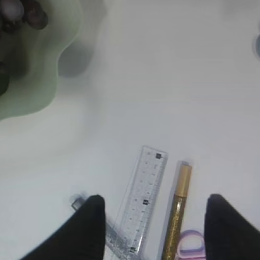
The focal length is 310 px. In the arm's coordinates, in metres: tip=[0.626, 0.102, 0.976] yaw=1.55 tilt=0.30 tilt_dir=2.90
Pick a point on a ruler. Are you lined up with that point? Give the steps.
Ruler: pixel (141, 214)
Going straight down, the gripper lands at: (139, 148)
Gap right in the image ≈ 0.001 m
Gap up in the image ≈ -0.071 m
Image right, in the arm's axes = (cos(yaw), sin(yaw)) = (cos(1.55), sin(1.55)) = (0.021, 1.000)
Image up, in the arm's axes = (-sin(yaw), cos(yaw)) = (-1.000, 0.021)
Move = gap right · image right + gap up · image up = 0.001 · (0.021, 1.000) + (-0.071) · (-1.000, 0.021) = (0.071, 0.000) m
Target = tip + move = (0.626, 0.102) + (0.071, 0.000) = (0.697, 0.102) m
Length of the move = √(0.071² + 0.000²) = 0.071 m
Lined up (within 0.02 m)? 0.071 ≥ 0.02, so no
